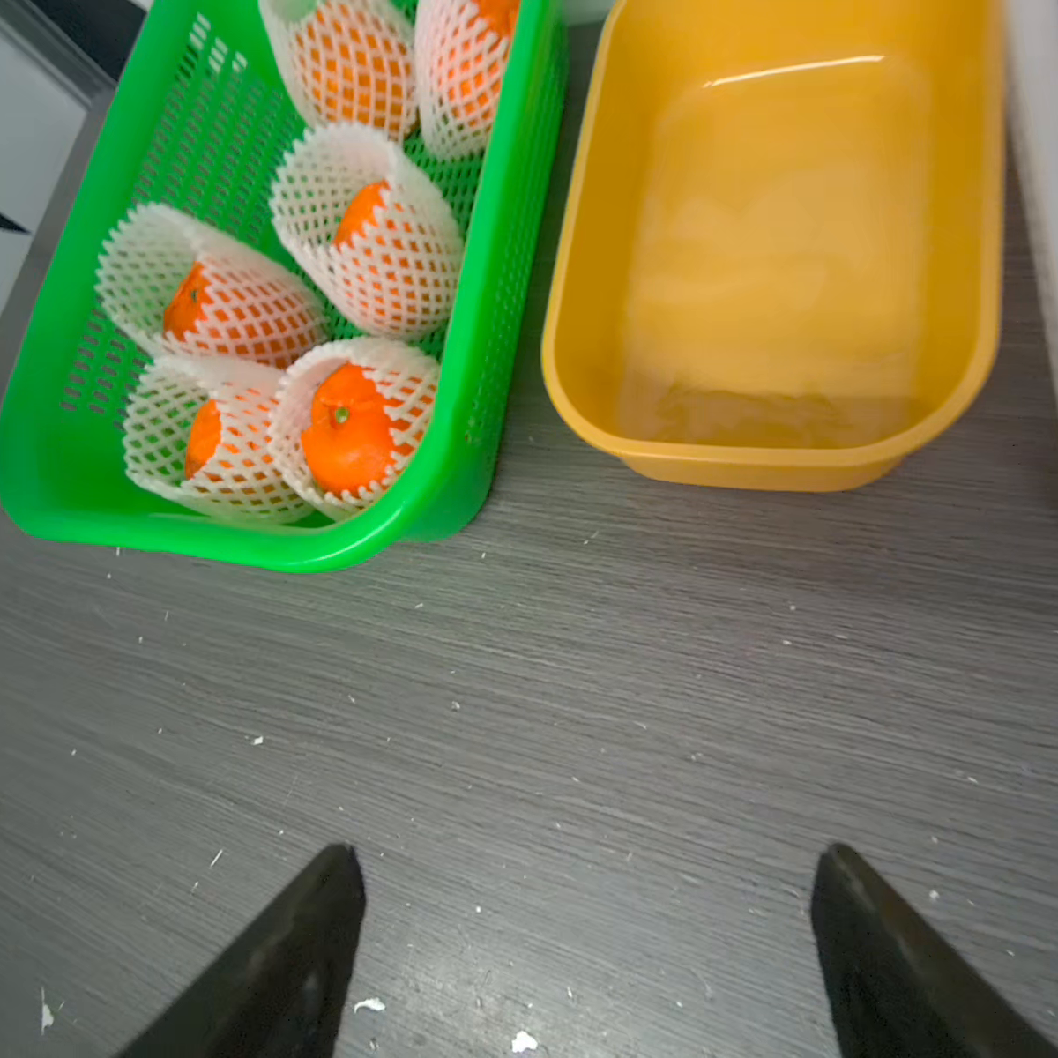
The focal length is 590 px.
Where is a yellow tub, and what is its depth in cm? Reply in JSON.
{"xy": [771, 321], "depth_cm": 28.9}
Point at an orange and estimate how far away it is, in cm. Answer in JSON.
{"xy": [347, 438], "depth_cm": 25.2}
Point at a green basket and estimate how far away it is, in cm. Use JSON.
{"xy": [200, 122], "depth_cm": 35.9}
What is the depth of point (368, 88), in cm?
35.1
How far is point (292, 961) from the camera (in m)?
0.069
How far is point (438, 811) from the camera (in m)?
0.282
